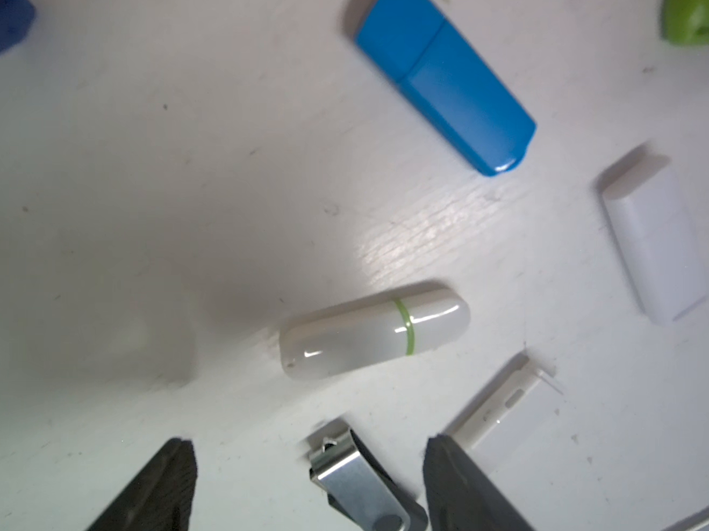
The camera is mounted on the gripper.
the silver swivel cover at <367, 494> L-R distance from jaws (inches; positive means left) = -0.7
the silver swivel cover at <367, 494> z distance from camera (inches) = 5.0
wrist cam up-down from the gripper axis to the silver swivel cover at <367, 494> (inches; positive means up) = -1.6
